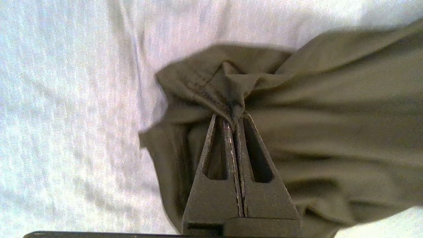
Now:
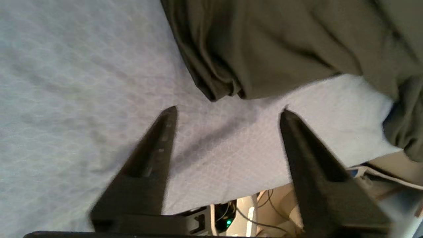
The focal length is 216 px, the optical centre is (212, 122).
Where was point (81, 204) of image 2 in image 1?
out of view
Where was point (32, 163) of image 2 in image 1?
out of view
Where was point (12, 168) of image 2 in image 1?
out of view
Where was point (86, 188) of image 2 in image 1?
out of view
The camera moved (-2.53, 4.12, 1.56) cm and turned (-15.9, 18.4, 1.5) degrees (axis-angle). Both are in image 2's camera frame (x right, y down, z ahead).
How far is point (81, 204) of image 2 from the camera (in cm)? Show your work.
Same point in image 1: out of view, so can't triangulate
Depth ≈ 15.8 cm
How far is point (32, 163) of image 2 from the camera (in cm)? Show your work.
Same point in image 1: out of view, so can't triangulate
Depth ≈ 13.2 cm
